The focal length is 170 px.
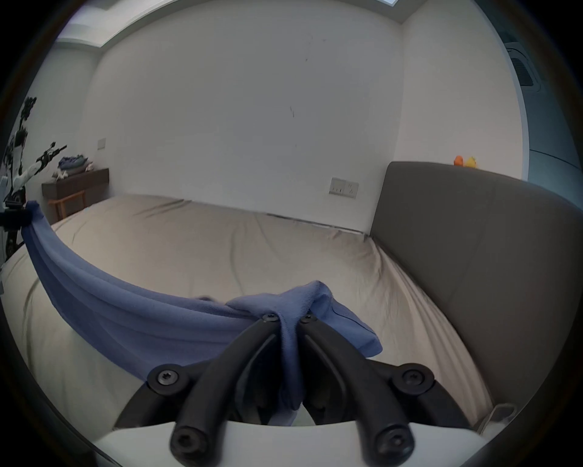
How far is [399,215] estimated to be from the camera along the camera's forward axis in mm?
740

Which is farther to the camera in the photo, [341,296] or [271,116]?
[271,116]

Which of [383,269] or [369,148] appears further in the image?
[369,148]

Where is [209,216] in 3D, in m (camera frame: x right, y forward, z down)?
(-0.413, 0.809, -0.087)

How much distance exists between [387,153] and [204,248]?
1097mm

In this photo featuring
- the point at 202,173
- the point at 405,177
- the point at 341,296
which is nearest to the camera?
the point at 341,296

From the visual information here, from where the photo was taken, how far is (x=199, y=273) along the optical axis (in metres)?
0.423

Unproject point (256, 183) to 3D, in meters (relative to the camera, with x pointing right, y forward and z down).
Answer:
(-0.207, 0.976, -0.299)

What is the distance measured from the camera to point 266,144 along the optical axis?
2.915ft

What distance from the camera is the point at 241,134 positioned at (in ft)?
2.828

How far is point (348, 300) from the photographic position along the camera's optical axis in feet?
1.390

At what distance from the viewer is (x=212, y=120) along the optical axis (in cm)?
81.7

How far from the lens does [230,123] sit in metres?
0.832

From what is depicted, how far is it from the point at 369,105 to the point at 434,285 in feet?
3.274

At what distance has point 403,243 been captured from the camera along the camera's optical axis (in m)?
0.681

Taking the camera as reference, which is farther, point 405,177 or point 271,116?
point 271,116

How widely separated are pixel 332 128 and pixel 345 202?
449mm

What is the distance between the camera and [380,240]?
88.5 centimetres

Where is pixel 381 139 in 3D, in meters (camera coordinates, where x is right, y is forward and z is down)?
(0.542, 0.850, -0.572)

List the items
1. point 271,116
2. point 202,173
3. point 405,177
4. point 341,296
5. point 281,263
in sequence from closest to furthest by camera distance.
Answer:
1. point 341,296
2. point 281,263
3. point 405,177
4. point 271,116
5. point 202,173

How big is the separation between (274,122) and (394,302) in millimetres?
1004

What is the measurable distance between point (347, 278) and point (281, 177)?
68.6 centimetres

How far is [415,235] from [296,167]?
710 mm
